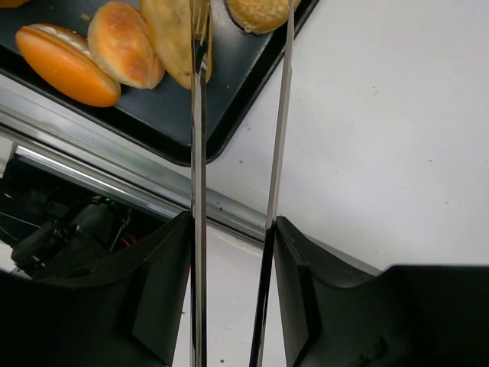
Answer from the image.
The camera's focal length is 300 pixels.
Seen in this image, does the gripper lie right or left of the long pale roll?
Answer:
Right
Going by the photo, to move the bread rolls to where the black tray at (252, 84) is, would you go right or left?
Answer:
Right
